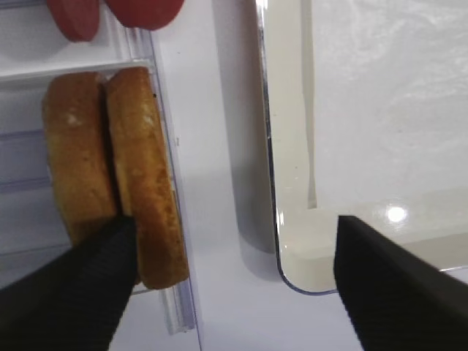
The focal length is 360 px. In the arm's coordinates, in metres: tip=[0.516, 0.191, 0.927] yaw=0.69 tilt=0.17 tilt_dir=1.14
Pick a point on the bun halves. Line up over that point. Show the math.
Bun halves: pixel (142, 183)
Going straight down, the gripper lands at: (208, 152)
Error right in the image ≈ -0.031 m
Error up in the image ≈ 0.019 m (measured parallel to the ground, though from here the point appears below the landing spot)
Image right, in the arm's axes = (cos(yaw), sin(yaw)) = (cos(0.69), sin(0.69)) = (0.771, 0.637)
Image up, in the arm's axes = (-sin(yaw), cos(yaw)) = (-0.637, 0.771)
Move = error right · image right + error up · image up = -0.031 · (0.771, 0.637) + 0.019 · (-0.637, 0.771) = (-0.036, -0.005) m
Goal = tip + move = (0.516, 0.191) + (-0.036, -0.005) = (0.480, 0.186) m
Length of the move = √((-0.036)² + (-0.005)²) = 0.036 m
Lined up before moving (within 0.02 m)? 0.036 ≥ 0.02, so no
